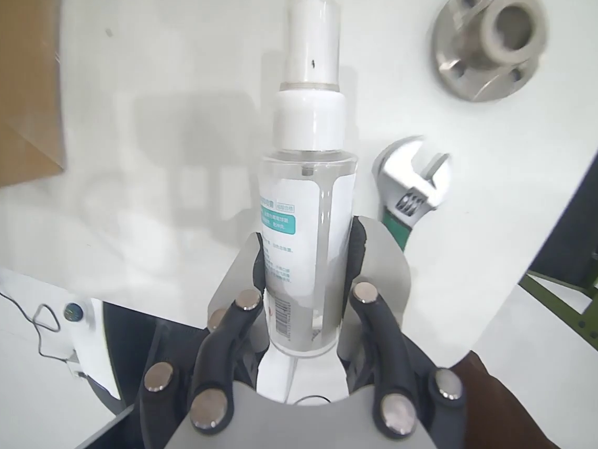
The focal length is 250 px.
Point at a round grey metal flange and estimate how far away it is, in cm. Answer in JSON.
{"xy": [489, 45], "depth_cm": 10.2}
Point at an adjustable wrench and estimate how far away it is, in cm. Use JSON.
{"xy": [412, 180], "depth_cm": 14.1}
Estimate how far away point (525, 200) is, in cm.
14.6
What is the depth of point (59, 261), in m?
0.194
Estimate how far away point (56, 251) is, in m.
0.190
